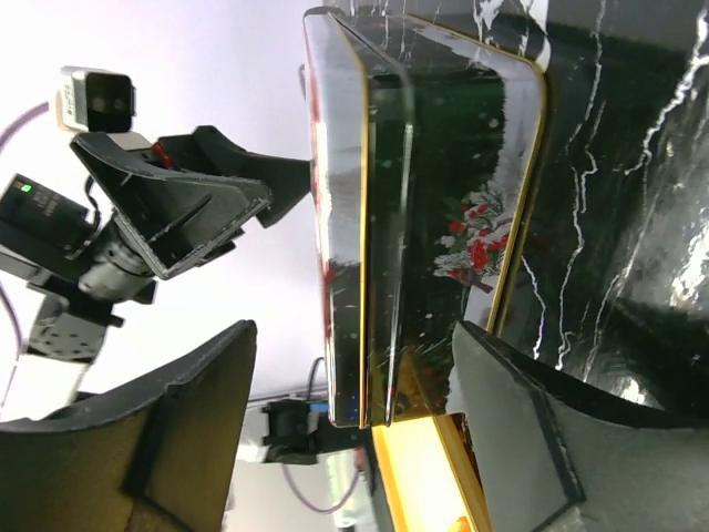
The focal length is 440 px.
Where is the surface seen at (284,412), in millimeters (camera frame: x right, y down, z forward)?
(-109, 208, 634)

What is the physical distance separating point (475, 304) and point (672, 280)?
8.4cm

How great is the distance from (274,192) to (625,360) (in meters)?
0.289

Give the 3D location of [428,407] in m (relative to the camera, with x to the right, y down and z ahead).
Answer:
(0.034, 0.067, 0.214)

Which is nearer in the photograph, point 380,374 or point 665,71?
point 665,71

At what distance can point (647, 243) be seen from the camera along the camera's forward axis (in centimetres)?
10.1

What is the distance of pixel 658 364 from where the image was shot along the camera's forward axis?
10.2 cm

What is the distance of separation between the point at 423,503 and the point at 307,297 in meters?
0.597

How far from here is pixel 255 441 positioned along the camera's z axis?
603 mm

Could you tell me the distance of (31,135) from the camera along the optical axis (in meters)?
0.638

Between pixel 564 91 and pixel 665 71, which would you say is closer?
pixel 665 71

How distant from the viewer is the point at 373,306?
0.547 feet

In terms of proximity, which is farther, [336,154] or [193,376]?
[336,154]

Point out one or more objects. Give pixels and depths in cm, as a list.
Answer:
- tray (427, 488): 31.7 cm

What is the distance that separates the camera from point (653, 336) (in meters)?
0.103

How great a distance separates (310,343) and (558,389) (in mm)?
907

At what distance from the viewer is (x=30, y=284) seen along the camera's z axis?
0.334m

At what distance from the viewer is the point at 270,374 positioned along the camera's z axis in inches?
39.13
